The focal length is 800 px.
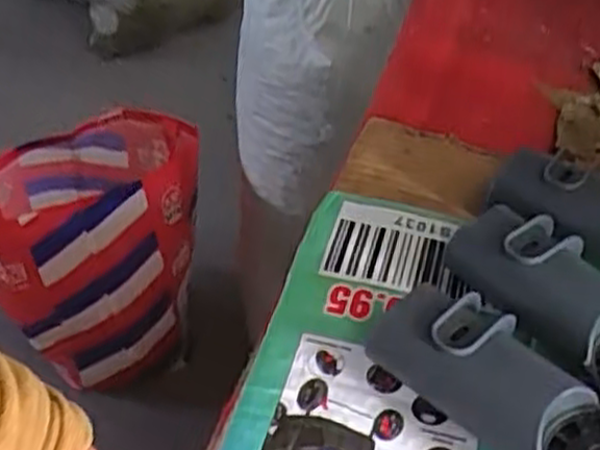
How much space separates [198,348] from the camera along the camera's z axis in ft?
4.498

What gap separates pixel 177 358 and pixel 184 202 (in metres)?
0.258

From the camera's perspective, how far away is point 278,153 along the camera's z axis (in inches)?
42.30

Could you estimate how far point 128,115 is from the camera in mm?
1267

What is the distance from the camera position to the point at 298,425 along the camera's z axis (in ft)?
1.341

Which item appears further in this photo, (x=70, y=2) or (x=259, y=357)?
(x=70, y=2)

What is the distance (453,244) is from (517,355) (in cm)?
10.8

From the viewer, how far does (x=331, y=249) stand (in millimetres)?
519

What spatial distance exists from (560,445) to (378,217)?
191 millimetres

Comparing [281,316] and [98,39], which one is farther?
[98,39]

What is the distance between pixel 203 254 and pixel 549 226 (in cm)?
163.3

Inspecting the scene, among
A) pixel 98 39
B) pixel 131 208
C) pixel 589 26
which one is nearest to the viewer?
pixel 589 26

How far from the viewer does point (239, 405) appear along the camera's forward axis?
0.423 metres

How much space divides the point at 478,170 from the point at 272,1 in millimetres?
486

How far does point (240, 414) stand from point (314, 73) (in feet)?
2.021

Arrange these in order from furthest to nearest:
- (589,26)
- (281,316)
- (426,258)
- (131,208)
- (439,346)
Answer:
(131,208) > (589,26) > (426,258) > (281,316) > (439,346)

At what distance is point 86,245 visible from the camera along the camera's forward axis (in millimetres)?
1121

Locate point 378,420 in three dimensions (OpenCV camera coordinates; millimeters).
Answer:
(41, 101, 411)

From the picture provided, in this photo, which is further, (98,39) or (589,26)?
(98,39)

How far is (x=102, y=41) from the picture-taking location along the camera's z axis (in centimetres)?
196.3

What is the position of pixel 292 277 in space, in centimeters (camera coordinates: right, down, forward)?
(-0.5, 3.2, 48.5)

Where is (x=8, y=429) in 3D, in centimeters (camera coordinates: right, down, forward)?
(-10.0, 7.1, 27.8)

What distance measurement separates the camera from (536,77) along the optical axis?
24.63 inches
